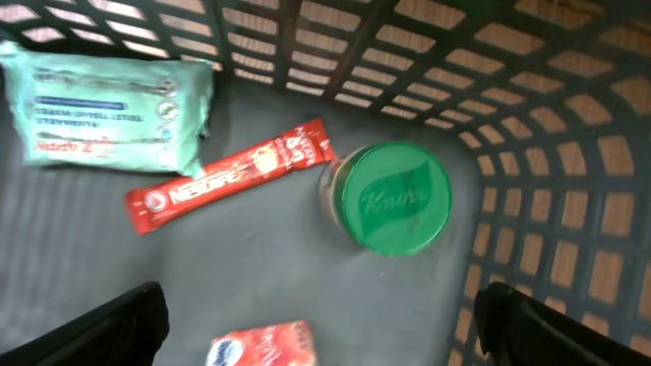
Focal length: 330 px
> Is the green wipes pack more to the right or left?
left
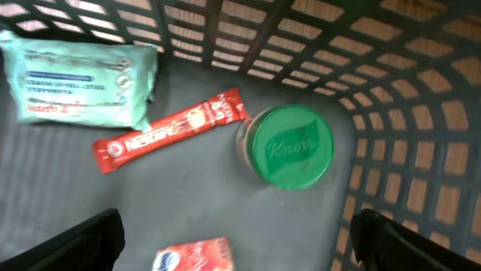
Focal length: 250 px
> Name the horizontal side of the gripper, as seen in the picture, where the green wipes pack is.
left
